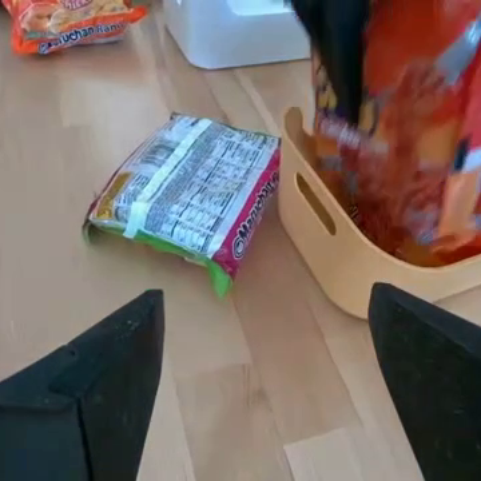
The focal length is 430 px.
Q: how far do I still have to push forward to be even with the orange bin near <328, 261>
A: 14.6 centimetres
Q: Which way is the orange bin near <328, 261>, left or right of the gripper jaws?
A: right
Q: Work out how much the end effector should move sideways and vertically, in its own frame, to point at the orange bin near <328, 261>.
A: right: 5.6 centimetres and down: 4.9 centimetres
